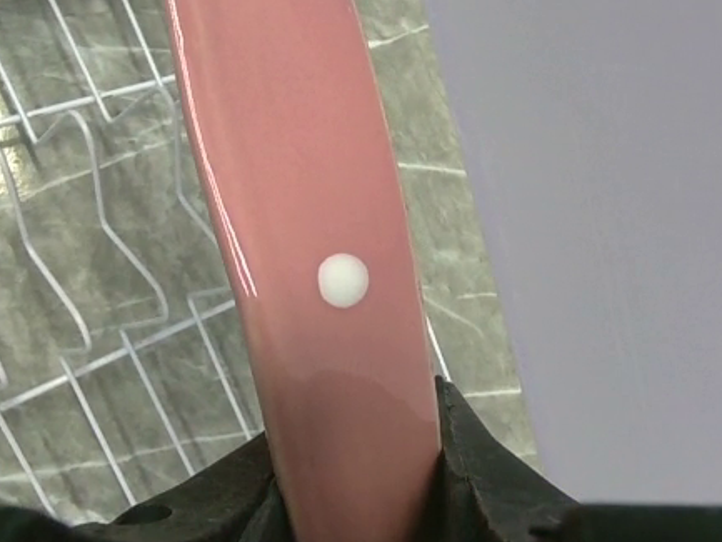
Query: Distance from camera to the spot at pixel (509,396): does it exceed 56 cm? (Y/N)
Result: N
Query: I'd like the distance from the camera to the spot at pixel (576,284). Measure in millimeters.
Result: 370 mm
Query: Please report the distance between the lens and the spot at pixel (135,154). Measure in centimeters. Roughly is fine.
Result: 33 cm
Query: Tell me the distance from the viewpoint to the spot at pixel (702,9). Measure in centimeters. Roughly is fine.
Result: 27 cm
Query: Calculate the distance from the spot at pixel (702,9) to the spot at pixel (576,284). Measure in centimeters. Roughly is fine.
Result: 16 cm
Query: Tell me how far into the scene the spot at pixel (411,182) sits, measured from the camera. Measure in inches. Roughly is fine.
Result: 16 in
